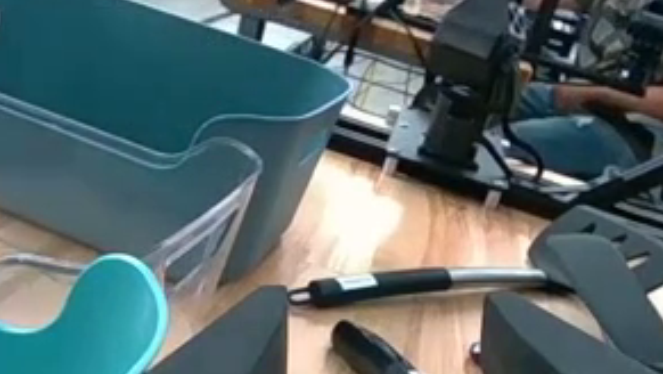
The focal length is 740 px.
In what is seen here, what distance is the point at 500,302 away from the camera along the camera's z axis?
10.0cm

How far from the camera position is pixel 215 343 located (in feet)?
0.280

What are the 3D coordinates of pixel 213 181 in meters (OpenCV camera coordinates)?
(-0.068, -0.003, 0.421)

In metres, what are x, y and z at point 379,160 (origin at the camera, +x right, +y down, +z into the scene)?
(0.052, -0.028, 0.811)

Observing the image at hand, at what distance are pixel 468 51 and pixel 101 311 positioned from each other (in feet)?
1.805

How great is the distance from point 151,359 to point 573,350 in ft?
0.455

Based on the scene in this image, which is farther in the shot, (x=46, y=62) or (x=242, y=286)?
(x=46, y=62)

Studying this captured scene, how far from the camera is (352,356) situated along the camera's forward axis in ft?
1.407

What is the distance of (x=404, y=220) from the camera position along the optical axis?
0.685 meters

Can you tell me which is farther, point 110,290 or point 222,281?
point 222,281

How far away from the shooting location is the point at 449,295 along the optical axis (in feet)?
1.826

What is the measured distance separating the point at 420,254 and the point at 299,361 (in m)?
0.222

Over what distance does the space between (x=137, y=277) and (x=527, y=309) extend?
0.147 meters

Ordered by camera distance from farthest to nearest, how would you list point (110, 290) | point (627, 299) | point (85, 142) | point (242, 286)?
point (627, 299) → point (242, 286) → point (85, 142) → point (110, 290)

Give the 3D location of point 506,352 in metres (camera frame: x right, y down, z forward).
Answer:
(0.023, 0.022, 0.096)

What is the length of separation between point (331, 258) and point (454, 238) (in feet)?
0.501

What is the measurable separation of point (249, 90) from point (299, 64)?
0.048 m

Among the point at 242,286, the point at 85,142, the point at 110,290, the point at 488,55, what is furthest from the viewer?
the point at 488,55

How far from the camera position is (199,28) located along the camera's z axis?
0.599 m

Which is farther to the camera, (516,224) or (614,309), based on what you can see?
(516,224)

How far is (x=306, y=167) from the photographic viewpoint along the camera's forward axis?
0.511 meters

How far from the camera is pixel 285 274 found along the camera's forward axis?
536 millimetres

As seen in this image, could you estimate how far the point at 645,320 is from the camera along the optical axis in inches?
22.81
